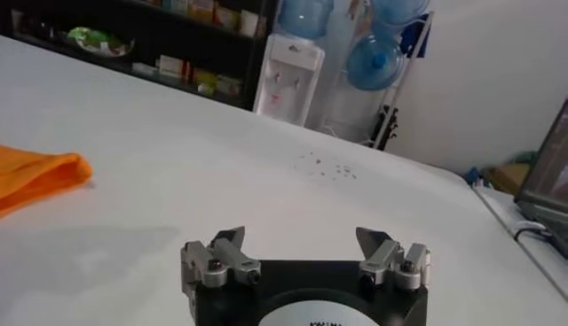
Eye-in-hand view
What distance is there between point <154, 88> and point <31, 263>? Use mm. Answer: 487 mm
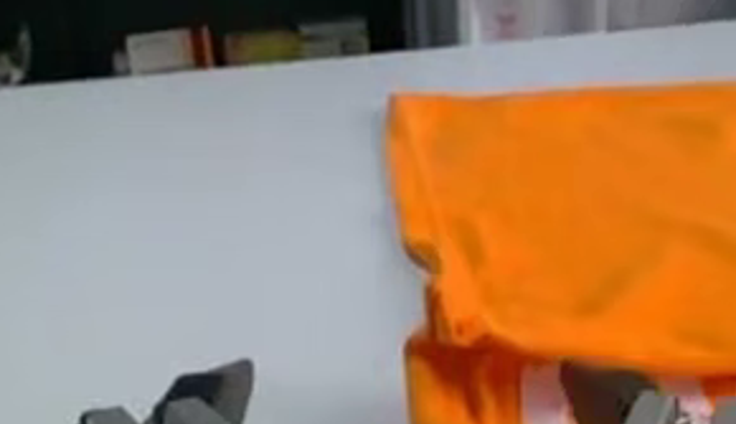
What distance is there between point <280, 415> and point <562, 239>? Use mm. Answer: 153 mm
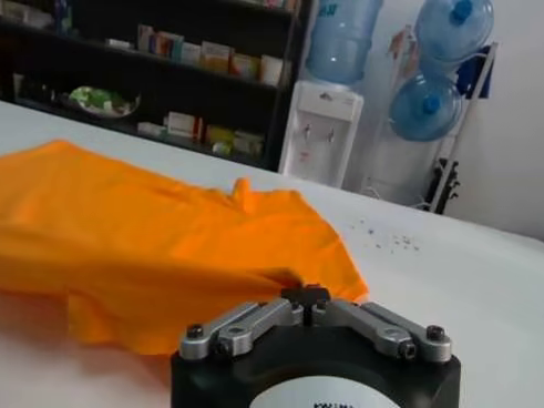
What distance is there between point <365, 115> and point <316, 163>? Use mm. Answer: 397 mm
